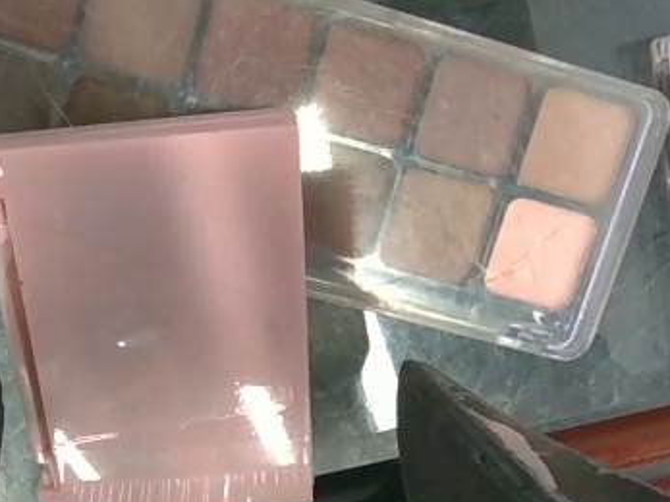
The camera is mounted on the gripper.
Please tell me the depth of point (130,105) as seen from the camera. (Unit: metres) It's about 0.143 m away.
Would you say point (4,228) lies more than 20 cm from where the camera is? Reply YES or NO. NO
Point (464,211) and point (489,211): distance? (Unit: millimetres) That's roughly 5 mm.
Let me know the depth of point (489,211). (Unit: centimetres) Its depth is about 16.0 cm.
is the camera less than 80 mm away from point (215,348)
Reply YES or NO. NO
